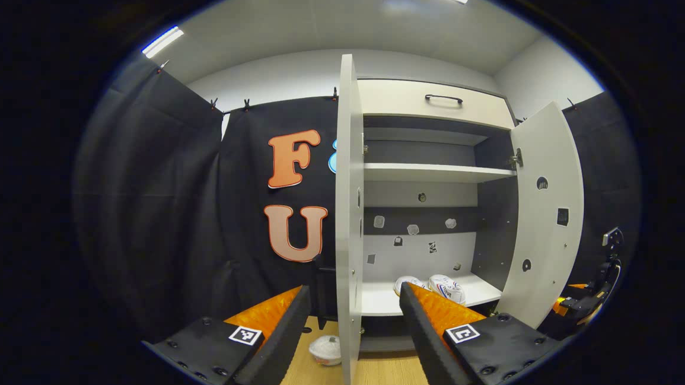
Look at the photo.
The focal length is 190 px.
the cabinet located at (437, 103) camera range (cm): 44.0
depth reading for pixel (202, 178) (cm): 88.3
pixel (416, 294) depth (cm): 11.7
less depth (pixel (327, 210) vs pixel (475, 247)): pixel (475, 247)
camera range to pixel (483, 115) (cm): 41.8
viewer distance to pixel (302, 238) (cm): 95.8
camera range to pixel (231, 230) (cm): 98.2
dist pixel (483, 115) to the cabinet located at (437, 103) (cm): 16.1
